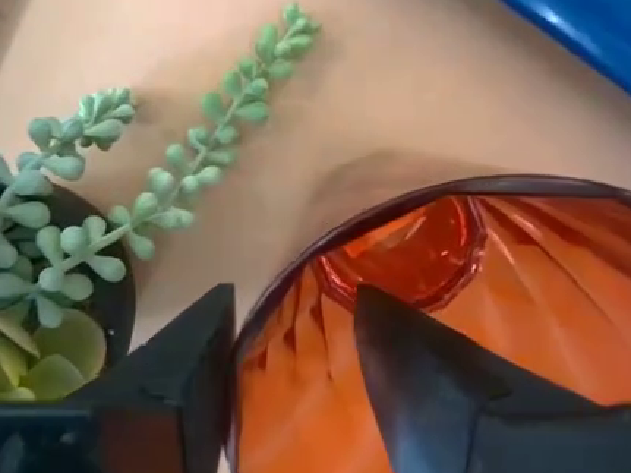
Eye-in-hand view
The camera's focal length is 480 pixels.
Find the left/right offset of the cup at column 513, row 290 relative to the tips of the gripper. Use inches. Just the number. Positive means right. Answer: 3.1
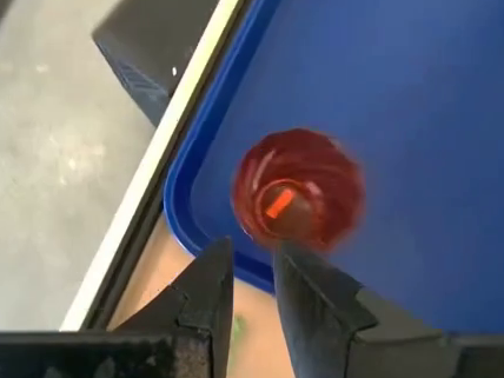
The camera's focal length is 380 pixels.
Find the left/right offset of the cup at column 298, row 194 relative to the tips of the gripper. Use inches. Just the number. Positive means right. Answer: 1.7
